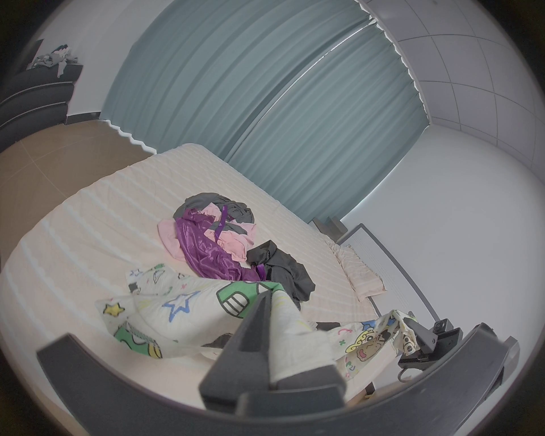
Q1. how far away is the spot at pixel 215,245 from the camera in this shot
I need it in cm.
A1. Approximately 39.6 cm.

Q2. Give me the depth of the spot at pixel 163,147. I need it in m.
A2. Roughly 1.198 m.

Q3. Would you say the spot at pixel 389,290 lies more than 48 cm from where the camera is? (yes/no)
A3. yes

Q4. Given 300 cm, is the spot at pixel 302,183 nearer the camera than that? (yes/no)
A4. yes

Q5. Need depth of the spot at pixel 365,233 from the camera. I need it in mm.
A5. 1615 mm.

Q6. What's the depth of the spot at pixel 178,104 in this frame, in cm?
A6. 100.3 cm.

